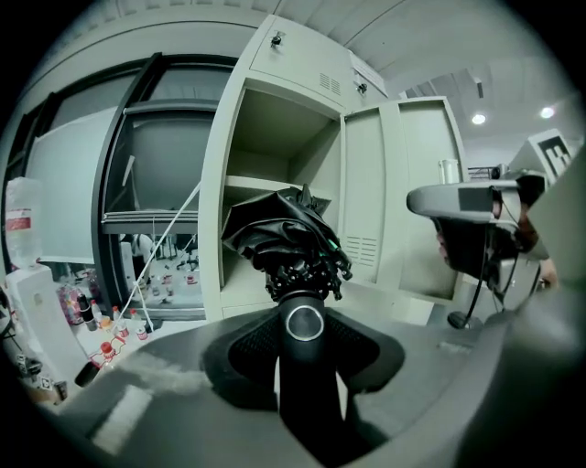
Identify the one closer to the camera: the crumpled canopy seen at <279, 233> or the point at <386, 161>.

The crumpled canopy seen at <279, 233>, by the look of it.

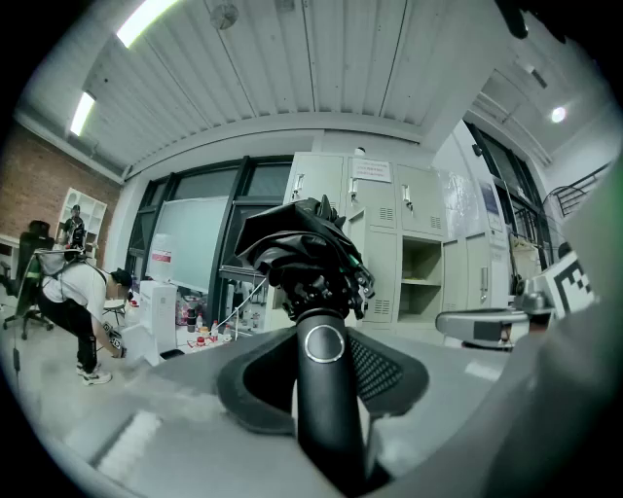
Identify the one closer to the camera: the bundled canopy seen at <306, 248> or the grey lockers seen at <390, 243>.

The bundled canopy, by the look of it.

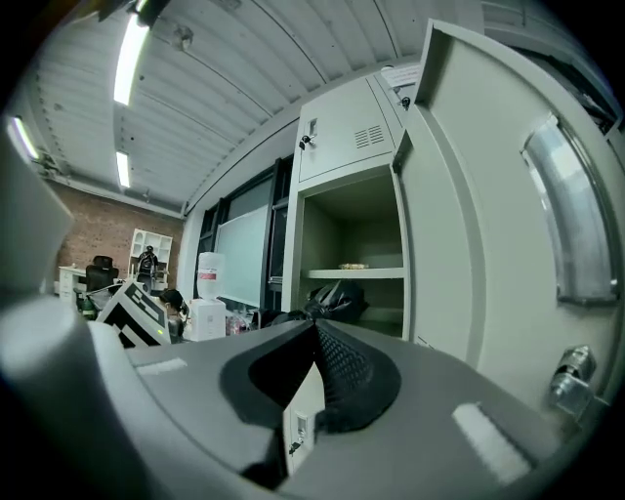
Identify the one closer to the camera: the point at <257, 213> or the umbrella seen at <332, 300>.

The umbrella seen at <332, 300>, by the look of it.

